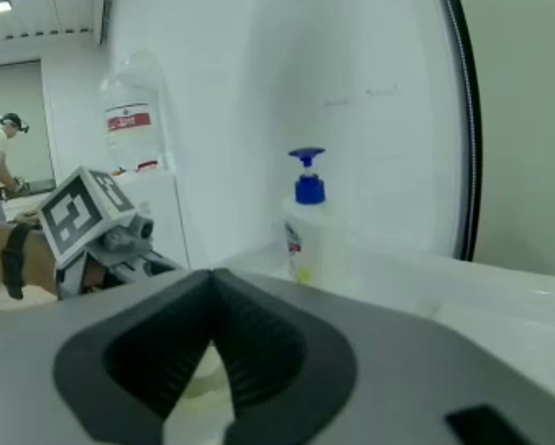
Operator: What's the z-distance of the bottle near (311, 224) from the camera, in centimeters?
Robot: That's 24.4 cm.
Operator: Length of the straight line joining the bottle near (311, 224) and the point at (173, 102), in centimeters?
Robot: It comes to 86.6 cm.
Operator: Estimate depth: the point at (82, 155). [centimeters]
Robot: The point at (82, 155) sits about 314.8 cm away.
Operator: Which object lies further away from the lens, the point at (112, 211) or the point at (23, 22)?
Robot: The point at (23, 22) is the farther one.
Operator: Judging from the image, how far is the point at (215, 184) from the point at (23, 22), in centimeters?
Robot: Somewhere around 425.8 cm.
